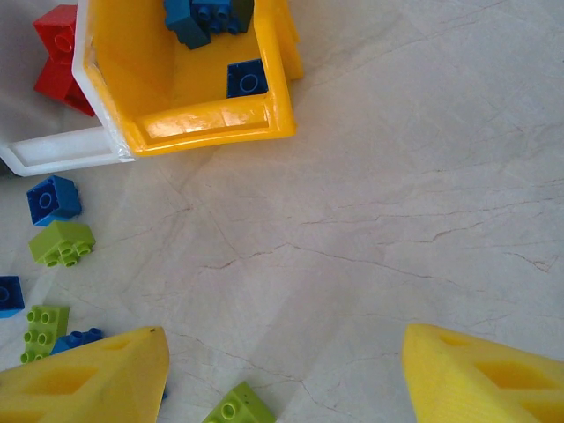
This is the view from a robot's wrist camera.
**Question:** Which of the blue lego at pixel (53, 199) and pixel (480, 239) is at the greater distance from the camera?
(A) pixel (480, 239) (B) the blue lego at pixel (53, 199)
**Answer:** B

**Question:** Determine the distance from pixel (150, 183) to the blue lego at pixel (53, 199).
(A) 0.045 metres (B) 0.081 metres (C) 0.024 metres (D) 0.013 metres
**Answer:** B

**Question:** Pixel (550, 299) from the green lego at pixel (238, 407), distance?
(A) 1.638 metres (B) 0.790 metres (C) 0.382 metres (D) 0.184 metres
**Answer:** D

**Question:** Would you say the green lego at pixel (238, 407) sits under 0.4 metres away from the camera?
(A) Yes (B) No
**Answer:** A

